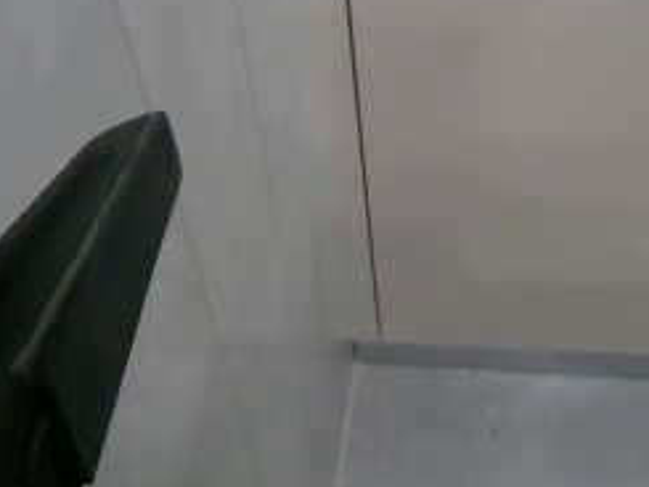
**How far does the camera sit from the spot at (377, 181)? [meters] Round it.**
~0.61 meters

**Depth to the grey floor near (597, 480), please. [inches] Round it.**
~30 inches

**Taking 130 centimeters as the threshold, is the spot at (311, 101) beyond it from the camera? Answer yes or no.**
No

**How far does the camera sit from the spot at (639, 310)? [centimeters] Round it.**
~68 centimeters

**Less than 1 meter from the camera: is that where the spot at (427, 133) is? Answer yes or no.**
Yes

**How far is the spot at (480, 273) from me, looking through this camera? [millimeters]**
~671 millimeters

